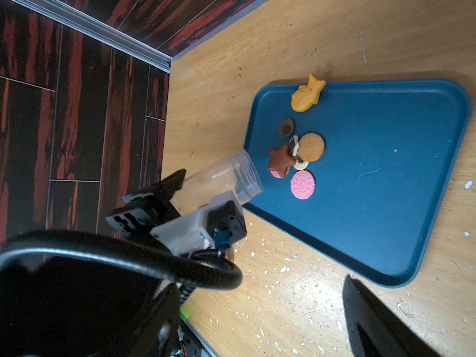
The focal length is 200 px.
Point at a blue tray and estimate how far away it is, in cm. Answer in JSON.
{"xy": [387, 186], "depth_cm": 24.2}
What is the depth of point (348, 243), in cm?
26.9
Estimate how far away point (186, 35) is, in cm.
59.6
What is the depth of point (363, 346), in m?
0.080
